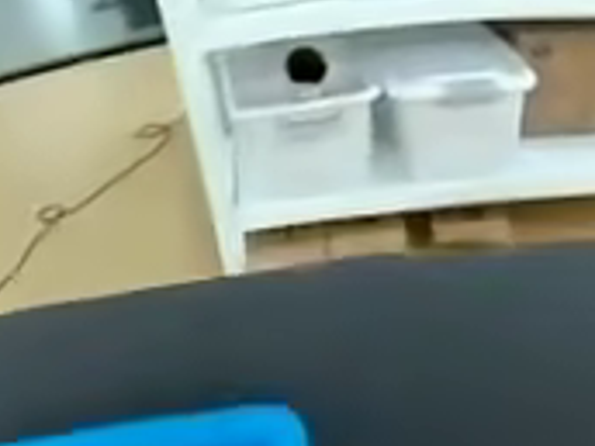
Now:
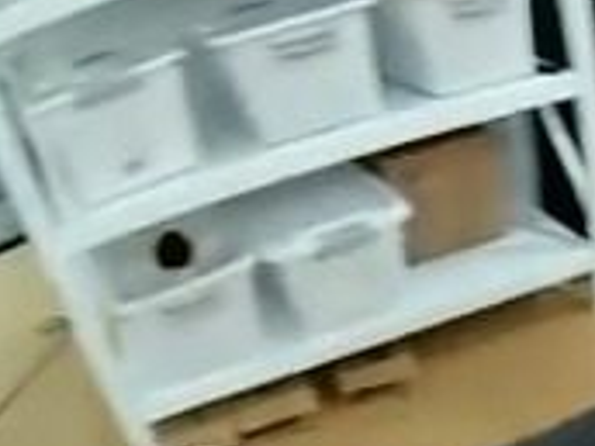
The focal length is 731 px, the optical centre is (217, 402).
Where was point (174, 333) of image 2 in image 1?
[287, 148]
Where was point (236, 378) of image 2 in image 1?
[338, 205]
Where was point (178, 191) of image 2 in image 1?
[319, 12]
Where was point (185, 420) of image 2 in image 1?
[279, 235]
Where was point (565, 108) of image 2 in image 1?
out of view
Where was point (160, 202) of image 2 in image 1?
[301, 19]
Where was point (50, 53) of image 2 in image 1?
out of view
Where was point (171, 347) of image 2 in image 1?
[281, 161]
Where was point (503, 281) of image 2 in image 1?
out of view
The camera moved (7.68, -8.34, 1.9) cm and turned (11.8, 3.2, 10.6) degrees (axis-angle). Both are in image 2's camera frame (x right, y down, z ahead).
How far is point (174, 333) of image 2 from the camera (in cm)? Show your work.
Same point in image 1: (287, 148)
Lens distortion: too large to triangulate
Depth by eye ≈ 147.0 cm
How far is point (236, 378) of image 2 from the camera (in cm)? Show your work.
Same point in image 1: (338, 205)
Lens distortion: too large to triangulate
Depth by eye ≈ 152.0 cm
